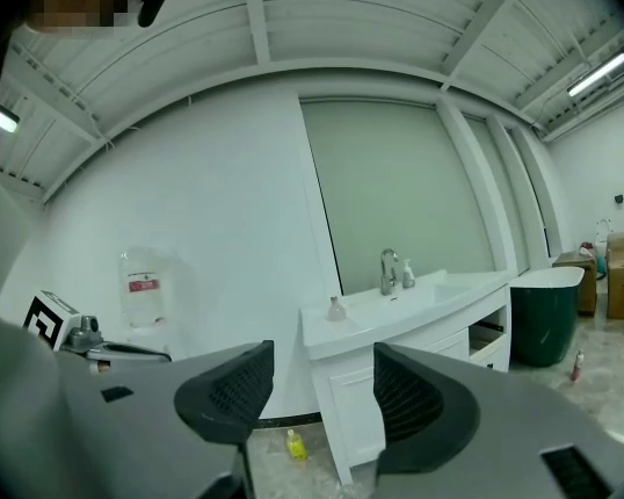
[request] Which of the surface at (339,391) and the surface at (405,190) is at the greater distance from the camera? Reply in plain English.
[reply] The surface at (405,190) is more distant.
[request] What distance separates the surface at (285,273) from the camera? Reply in plain English.
[reply] The depth is 39.2 in.
[request] Find out if the surface at (269,127) is farther than 19 in from the camera
[reply] Yes.
[request] Guess how far the surface at (372,276) is from the lens. Reply in plain English.
[reply] Its depth is about 45.1 in.
